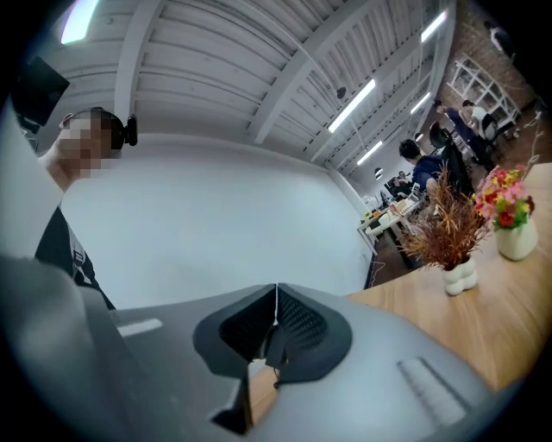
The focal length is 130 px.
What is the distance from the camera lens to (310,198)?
2.10 m

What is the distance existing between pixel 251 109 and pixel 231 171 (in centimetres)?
107.9

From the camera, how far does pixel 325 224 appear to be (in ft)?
6.19

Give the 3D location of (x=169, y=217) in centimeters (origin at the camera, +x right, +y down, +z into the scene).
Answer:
(-74.2, -1.1, 75.4)

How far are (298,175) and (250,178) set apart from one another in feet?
3.90

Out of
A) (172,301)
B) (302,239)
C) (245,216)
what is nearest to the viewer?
(172,301)

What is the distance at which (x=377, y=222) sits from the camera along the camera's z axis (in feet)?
4.72

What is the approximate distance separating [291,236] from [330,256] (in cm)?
62.3

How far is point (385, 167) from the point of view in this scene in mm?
4492

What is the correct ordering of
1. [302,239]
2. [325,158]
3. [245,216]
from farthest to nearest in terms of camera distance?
[325,158] → [302,239] → [245,216]

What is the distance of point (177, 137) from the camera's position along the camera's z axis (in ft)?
3.42

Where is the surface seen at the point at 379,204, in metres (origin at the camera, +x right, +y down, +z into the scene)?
(2.398, -0.342, 2.589)

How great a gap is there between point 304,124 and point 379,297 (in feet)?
9.64

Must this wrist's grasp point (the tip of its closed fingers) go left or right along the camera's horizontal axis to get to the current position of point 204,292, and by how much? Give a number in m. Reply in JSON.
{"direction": "left", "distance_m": 0.415}

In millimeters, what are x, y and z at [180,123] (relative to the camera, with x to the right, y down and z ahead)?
(-1166, -1153, 1159)

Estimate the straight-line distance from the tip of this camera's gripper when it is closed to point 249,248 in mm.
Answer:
930

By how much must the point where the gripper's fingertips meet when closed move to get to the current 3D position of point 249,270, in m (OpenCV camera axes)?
(-0.187, 0.320, 0.783)

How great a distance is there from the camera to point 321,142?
2.76m

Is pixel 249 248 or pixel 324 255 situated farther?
pixel 324 255

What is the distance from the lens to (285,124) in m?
2.10

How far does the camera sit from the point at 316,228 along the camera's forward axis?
169.7cm

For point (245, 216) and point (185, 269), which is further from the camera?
point (245, 216)

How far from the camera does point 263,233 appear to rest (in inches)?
45.41

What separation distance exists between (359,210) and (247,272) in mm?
3712

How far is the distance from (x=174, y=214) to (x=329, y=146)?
4060 mm

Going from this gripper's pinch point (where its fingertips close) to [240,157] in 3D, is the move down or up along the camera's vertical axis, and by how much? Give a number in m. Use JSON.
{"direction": "up", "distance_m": 0.887}

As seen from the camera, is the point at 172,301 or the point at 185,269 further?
the point at 185,269
